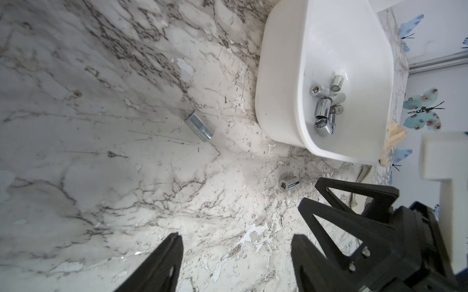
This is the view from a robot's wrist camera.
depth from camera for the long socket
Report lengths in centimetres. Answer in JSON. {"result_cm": 13.4}
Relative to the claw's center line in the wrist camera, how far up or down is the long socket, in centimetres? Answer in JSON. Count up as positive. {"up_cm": 4.3}
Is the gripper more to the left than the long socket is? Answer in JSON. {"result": false}
